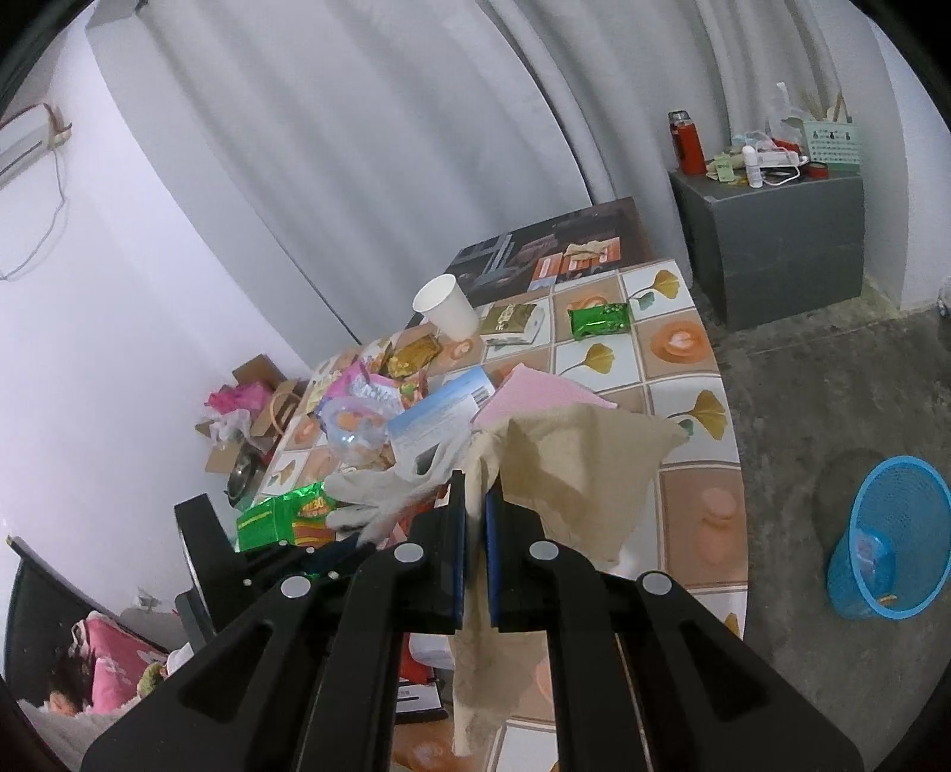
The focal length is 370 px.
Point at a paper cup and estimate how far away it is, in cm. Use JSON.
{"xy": [440, 299], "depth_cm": 49.3}
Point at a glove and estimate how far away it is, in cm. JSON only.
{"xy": [378, 497], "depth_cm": 31.9}
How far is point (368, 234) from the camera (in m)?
1.176
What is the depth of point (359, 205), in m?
1.094
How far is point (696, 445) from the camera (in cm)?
25.2
